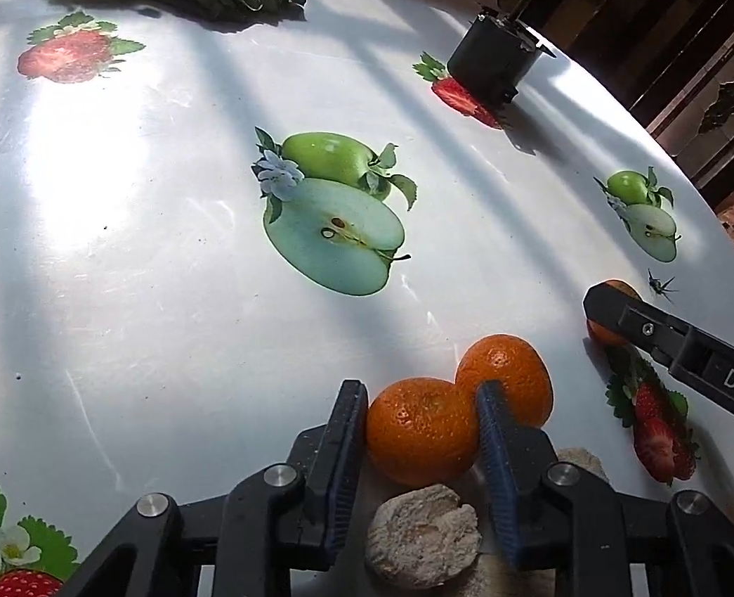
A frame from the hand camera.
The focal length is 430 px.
larger camera distance point column 410, row 528 or the fruit-print tablecloth at column 142, row 297: The fruit-print tablecloth at column 142, row 297
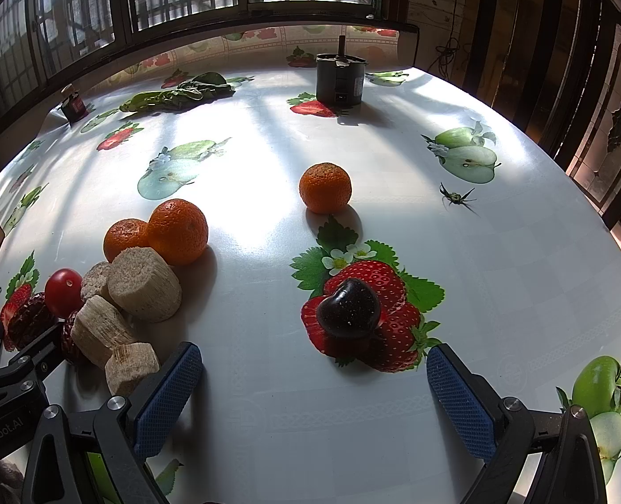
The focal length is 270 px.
larger camera distance the lone tangerine at column 326, row 188 or the dark cherry at column 349, row 308: The lone tangerine
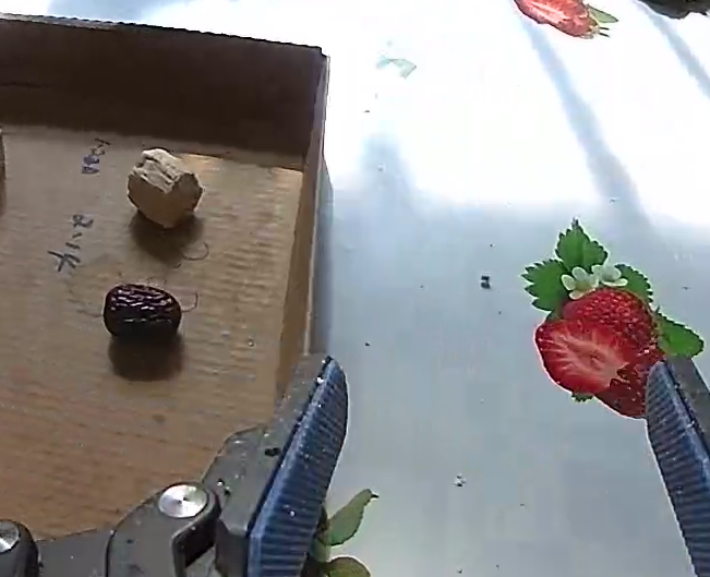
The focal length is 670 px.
larger camera distance point column 168, row 106 or point column 88, row 511: Point column 168, row 106
